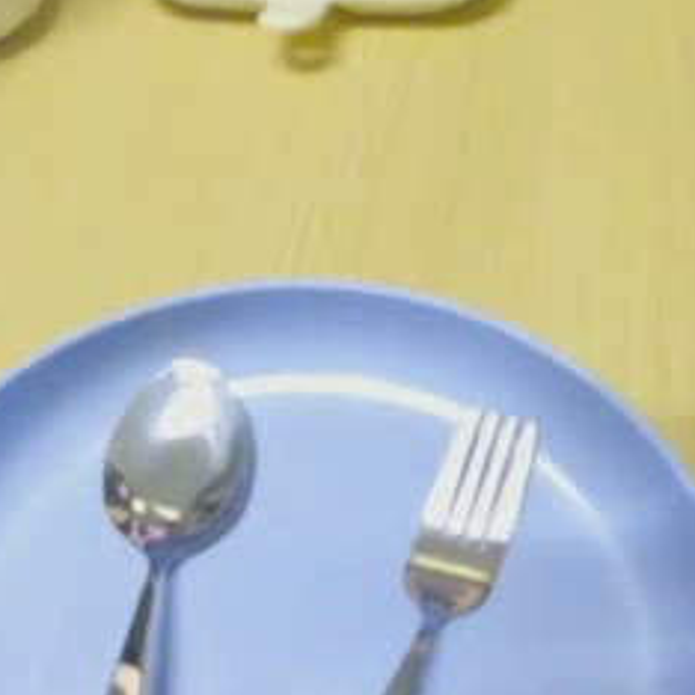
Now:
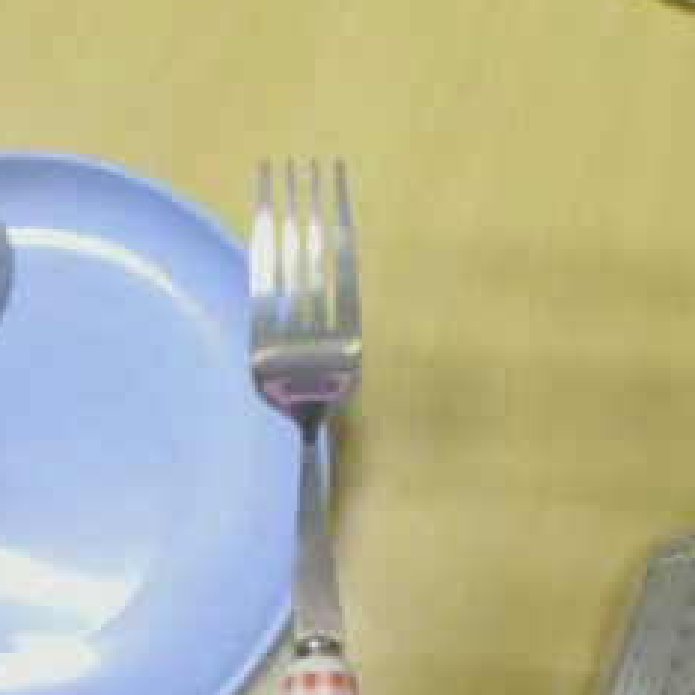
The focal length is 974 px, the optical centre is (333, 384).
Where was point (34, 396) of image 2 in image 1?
[324, 570]
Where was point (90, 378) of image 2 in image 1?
[394, 539]
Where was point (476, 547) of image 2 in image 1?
out of view
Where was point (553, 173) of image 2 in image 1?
out of view
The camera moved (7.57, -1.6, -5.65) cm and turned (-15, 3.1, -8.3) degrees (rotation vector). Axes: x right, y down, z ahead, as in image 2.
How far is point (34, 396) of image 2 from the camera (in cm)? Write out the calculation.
Same point in image 1: (324, 570)
Lens distortion: too large to triangulate
Estimated depth ≈ 29.5 cm
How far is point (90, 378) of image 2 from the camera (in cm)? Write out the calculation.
Same point in image 1: (394, 539)
Lens distortion: too large to triangulate
Estimated depth ≈ 29.6 cm
